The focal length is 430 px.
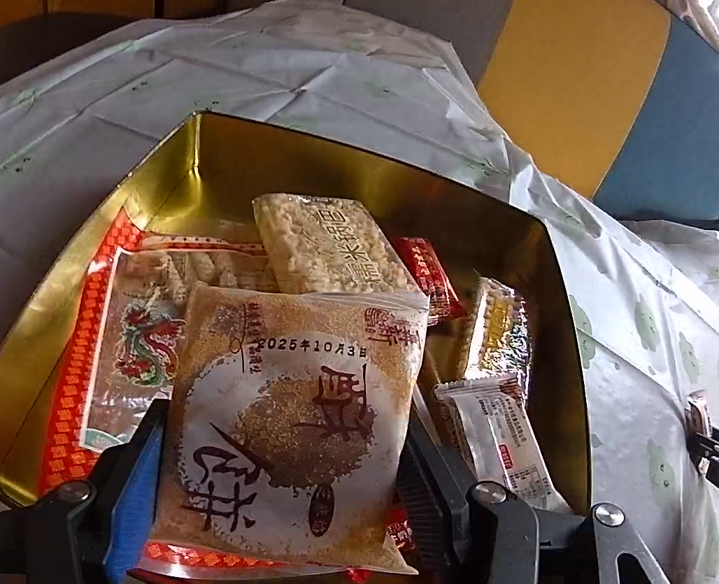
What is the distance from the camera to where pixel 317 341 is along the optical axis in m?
0.106

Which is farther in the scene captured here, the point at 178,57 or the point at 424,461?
the point at 178,57

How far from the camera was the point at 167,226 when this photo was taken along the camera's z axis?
256mm

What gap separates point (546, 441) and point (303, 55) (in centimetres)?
48.8

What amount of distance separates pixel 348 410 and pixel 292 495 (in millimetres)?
24

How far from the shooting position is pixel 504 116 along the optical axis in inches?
34.47

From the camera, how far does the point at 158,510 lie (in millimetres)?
85

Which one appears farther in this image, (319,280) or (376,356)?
(319,280)

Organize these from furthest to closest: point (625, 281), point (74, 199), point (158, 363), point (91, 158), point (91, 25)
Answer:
point (91, 25), point (625, 281), point (91, 158), point (74, 199), point (158, 363)

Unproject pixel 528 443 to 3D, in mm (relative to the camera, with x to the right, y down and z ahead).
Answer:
(85, 73, 191)

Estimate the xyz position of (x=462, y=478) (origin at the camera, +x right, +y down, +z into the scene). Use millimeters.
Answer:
(24, 40, 85)

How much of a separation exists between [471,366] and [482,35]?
0.849 m

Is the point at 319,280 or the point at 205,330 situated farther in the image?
the point at 319,280

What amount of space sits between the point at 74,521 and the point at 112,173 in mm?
293

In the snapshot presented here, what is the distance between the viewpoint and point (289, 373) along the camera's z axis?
101 millimetres

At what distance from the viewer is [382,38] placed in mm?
646

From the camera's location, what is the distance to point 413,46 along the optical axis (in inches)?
26.07

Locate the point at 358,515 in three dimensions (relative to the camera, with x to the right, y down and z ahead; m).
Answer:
(0.002, 0.051, 0.090)

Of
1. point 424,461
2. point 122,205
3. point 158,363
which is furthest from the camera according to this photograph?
point 122,205

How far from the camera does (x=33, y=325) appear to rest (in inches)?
5.81

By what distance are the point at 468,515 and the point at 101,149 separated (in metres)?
0.356

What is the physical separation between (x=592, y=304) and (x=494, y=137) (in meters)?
0.272

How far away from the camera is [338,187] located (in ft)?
0.989
